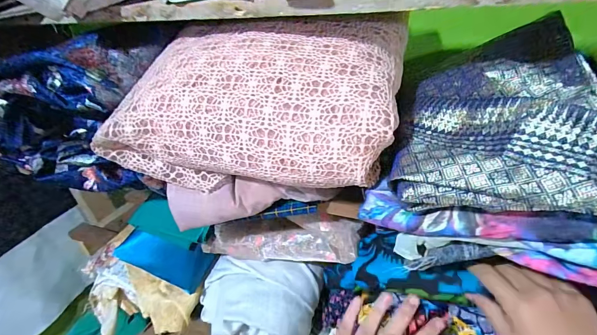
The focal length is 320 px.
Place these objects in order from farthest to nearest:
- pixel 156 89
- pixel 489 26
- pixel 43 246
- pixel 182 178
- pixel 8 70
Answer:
pixel 43 246
pixel 489 26
pixel 8 70
pixel 182 178
pixel 156 89

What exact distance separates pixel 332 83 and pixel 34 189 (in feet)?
2.895

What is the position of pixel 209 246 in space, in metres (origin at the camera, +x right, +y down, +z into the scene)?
(-0.139, 0.122, 0.499)

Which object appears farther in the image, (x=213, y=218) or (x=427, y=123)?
(x=213, y=218)

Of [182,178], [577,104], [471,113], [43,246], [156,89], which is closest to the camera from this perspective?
[577,104]

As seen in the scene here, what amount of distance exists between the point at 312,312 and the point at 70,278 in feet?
2.470

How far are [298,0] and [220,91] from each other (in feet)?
0.359

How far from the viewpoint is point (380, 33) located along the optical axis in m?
0.347

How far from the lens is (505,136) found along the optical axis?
260 mm

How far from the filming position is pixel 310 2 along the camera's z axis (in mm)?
288

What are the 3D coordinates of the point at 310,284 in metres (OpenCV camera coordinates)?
(0.017, 0.169, 0.464)

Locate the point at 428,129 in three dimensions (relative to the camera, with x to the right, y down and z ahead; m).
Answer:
(0.125, -0.037, 0.312)

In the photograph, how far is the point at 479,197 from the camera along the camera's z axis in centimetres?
24.0

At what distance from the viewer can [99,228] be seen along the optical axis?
79.6 cm

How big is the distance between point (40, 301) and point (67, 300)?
0.245 feet

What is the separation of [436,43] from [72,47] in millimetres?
561

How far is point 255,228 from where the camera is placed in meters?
0.457

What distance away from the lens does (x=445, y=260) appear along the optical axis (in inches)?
12.06

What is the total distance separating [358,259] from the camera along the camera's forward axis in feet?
1.284

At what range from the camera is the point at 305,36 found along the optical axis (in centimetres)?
33.3

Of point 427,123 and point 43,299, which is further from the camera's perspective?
point 43,299

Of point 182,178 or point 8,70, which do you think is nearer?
point 182,178

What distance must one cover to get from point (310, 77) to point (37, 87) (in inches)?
14.02
